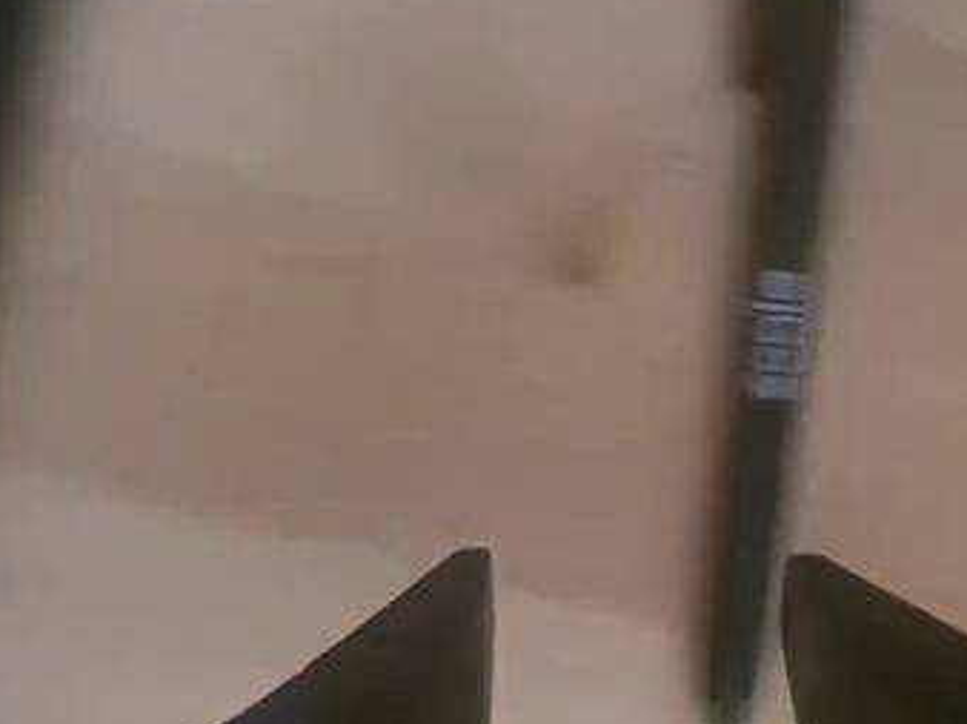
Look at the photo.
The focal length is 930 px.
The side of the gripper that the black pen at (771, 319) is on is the right.
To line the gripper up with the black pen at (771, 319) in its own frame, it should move 0.020m right and 0.023m up.
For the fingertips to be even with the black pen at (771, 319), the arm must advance 0.037m.
